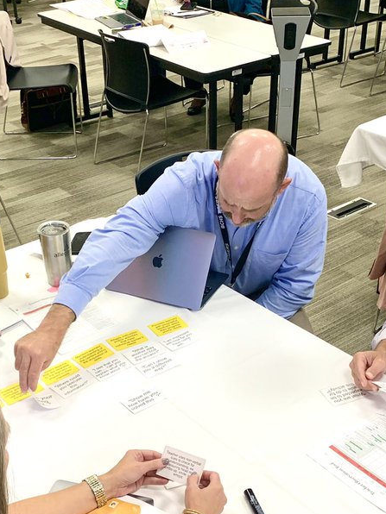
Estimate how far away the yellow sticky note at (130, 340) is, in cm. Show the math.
Opposite edges: (110, 346), (144, 334)
Actual size ≈ 9.6 cm
Apparent size = √((144 − 110)² + (346 − 334)²) = 36 px
Focal length ≈ 710 px
Distance from the camera = focal length × actual size / apparent size = 710 × 9.6 / 36 = 189.3 cm
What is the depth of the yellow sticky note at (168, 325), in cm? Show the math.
Opposite edges: (151, 332), (184, 320)
Actual size ≈ 9.7 cm
Apparent size = √((184 − 151)² + (332 − 320)²) = 35 px
Distance from the camera = focal length × actual size / apparent size = 710 × 9.7 / 35 = 196.8 cm
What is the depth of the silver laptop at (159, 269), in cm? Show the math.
Opposite edges: (110, 282), (225, 282)
Actual size ≈ 32.8 cm
Apparent size = 225 − 110 = 115 px
Distance from the camera = focal length × actual size / apparent size = 710 × 32.8 / 115 = 202.5 cm
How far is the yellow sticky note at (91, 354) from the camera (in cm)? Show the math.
Opposite edges: (77, 364), (109, 347)
Actual size ≈ 9.5 cm
Apparent size = √((109 − 77)² + (364 − 347)²) = 36 px
Distance from the camera = focal length × actual size / apparent size = 710 × 9.5 / 36 = 187.4 cm
